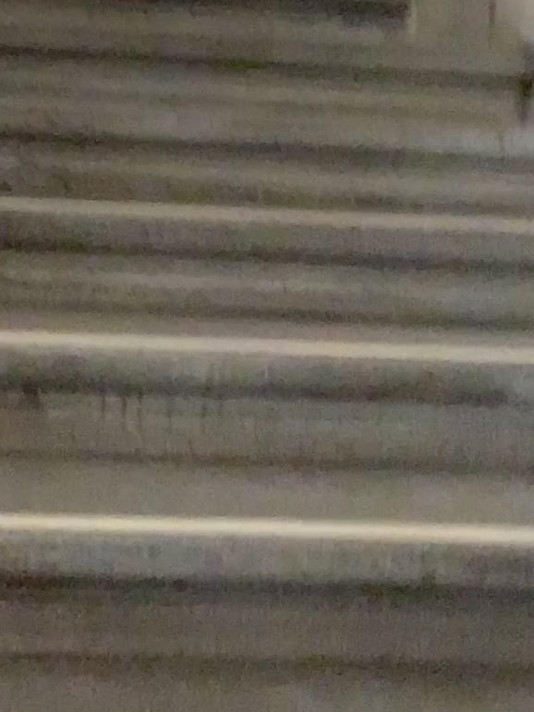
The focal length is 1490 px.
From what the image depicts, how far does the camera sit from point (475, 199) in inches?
95.1

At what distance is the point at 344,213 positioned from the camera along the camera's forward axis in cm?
233

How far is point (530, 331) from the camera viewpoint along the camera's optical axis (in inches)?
83.3

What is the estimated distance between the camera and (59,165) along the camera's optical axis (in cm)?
236

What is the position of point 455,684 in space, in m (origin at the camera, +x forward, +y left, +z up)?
(1.55, -0.19, -0.34)

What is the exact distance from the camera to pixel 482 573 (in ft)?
5.22

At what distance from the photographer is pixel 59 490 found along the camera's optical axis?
1.66 meters

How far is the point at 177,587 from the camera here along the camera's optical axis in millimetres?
1548

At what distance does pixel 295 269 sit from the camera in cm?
218

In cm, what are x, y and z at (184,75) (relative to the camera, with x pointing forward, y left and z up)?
(264, 15, 50)

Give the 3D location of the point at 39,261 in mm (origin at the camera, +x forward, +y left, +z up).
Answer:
(2090, 323, 133)

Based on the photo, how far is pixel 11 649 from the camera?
1.53 meters
